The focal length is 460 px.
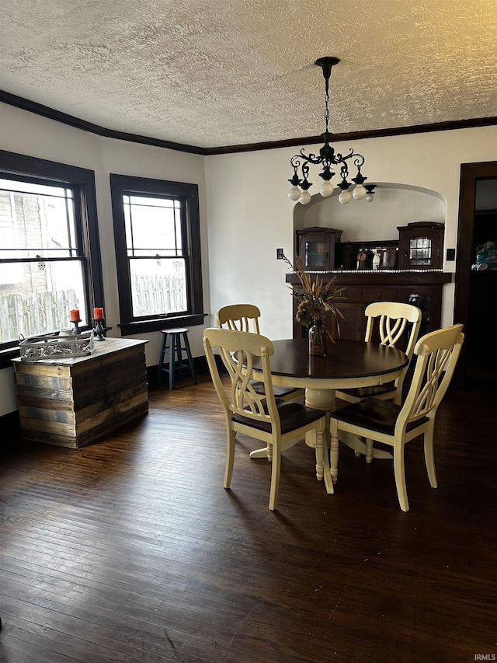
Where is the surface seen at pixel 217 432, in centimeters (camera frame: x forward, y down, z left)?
(378, 83, 25)

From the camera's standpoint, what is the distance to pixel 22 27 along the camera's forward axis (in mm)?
2473

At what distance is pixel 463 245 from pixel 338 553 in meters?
3.58

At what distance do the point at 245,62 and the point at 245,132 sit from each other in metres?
1.82

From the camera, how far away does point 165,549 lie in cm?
228

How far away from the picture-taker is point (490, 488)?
9.17ft

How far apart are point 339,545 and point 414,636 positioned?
0.59 metres

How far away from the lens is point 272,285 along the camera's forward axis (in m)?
5.52

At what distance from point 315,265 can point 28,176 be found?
3086mm

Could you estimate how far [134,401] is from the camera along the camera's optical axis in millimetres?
4168

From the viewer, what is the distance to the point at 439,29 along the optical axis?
8.36 ft

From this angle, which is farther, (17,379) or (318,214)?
(318,214)

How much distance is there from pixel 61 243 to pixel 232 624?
3.66m

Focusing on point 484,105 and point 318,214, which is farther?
point 318,214

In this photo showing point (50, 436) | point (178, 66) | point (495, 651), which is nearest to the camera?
point (495, 651)

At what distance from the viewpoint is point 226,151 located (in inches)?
214

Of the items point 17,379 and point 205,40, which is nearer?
point 205,40

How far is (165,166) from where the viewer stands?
520cm

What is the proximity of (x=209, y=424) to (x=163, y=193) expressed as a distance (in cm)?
273

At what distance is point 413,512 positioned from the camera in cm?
255

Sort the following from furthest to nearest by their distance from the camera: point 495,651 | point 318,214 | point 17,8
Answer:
point 318,214 > point 17,8 > point 495,651

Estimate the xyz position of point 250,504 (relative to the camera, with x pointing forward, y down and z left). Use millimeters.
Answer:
(2674, 1004, -11)

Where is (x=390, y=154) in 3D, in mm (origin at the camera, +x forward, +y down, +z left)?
(4844, -1859, -1496)
